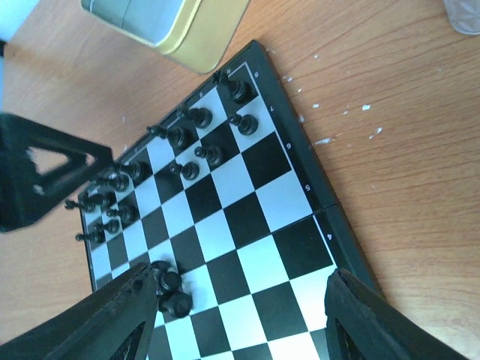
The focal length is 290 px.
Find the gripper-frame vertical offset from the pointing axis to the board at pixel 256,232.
5.6 centimetres down.
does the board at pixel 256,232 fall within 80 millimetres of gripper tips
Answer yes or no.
No.
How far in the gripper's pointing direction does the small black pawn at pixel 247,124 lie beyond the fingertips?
Approximately 13.5 centimetres.
